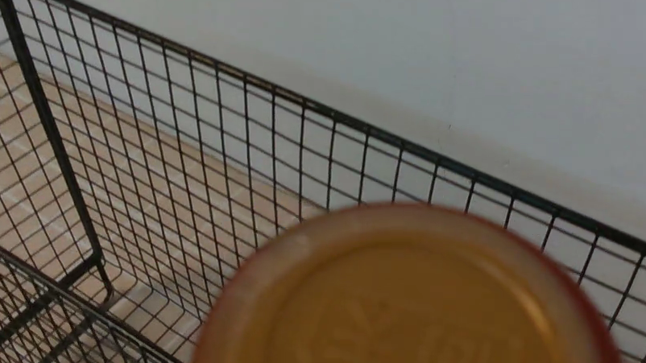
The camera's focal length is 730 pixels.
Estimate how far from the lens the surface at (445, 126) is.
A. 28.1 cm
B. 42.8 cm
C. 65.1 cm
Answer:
B
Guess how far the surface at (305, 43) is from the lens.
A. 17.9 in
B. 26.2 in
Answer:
A
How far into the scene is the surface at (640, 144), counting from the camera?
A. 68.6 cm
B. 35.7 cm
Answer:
B
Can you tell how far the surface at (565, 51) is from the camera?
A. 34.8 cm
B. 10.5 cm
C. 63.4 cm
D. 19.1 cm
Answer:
A
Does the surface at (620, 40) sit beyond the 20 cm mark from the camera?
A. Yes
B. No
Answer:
A
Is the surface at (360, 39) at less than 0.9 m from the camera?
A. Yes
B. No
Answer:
A
